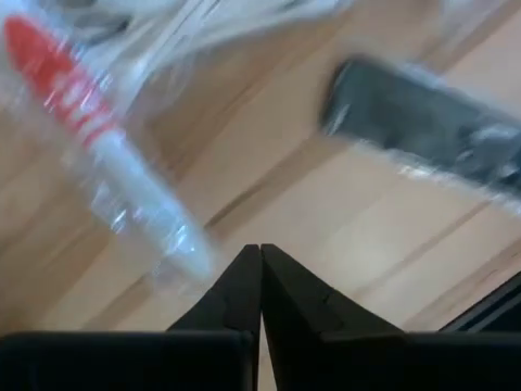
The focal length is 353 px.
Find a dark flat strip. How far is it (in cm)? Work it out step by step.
Pixel: (445, 129)
Opposite edges: (431, 172), (461, 93)
Size in pixels = √((461 − 431)² + (172 − 93)²) = 85 px
True size ≈ 3.3 cm
Distance = focal length × true size ÷ size in pixels = 353 × 3.3 ÷ 85 = 13.7 cm
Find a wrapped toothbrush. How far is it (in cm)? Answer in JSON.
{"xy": [100, 147], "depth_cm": 11.9}
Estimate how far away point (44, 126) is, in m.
0.114
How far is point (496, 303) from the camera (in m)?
0.193
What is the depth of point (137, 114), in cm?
11.8
